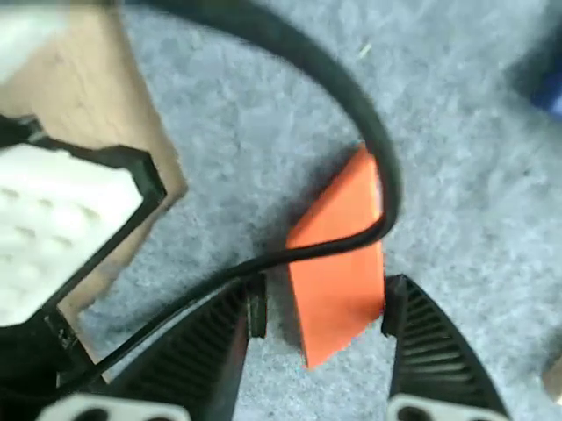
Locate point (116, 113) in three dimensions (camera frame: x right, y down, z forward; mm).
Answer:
(-42, -23, 96)

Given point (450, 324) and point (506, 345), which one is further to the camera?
point (506, 345)

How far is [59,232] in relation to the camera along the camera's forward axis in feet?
0.302

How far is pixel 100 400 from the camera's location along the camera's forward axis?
0.232 feet

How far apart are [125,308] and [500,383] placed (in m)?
0.126

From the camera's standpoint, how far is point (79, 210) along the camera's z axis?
0.090 meters

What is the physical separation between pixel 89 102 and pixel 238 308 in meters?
0.063

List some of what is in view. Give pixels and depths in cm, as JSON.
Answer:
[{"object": "grey desk", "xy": [219, 132], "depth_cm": 9.4}]

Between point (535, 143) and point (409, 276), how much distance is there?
0.047m

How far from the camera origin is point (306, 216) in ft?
0.335

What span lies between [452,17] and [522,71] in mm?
20

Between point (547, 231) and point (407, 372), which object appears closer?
point (407, 372)

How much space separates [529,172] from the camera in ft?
0.322

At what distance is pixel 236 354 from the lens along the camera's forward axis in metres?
0.098

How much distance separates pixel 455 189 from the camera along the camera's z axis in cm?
10.1

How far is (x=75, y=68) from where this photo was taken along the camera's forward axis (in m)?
0.091

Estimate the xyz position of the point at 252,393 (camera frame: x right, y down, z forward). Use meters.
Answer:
(-0.014, 0.064, 0.140)
